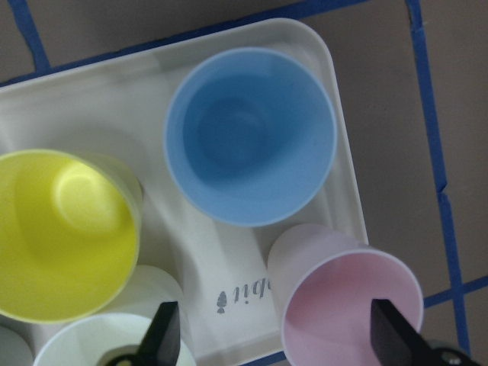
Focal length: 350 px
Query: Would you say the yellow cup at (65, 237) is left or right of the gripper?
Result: left
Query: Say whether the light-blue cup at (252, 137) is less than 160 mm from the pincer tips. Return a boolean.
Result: True
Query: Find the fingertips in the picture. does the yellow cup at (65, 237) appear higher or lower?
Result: Higher
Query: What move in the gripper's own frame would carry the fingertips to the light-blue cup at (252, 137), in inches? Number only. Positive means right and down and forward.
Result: (-0.4, -3.1, 3.1)
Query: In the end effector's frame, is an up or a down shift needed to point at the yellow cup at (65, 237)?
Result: up
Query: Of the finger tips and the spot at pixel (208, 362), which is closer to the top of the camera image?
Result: The finger tips
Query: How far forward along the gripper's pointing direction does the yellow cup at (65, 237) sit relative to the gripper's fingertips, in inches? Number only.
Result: 2.0
